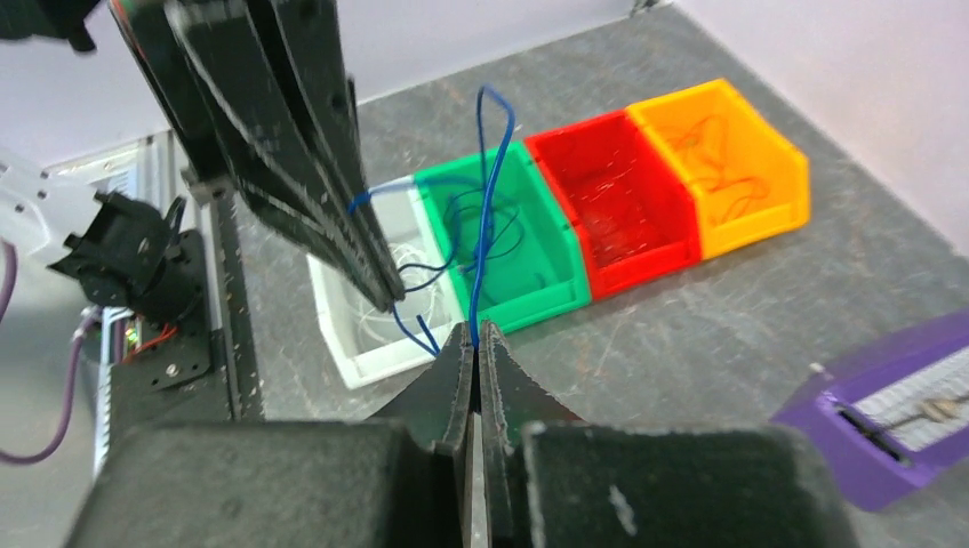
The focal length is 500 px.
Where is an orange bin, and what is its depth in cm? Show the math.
Position in the image: (735, 160)
Endpoints: (692, 87), (769, 235)
Apparent size = √((769 − 692)² + (235 − 87)²) = 167 px
Actual size ≈ 18.3 cm
Depth = focal length × actual size / apparent size = 500 × 18.3 / 167 = 54.8 cm
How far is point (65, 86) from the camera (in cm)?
61.8
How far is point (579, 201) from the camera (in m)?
0.568
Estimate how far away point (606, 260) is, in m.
0.520
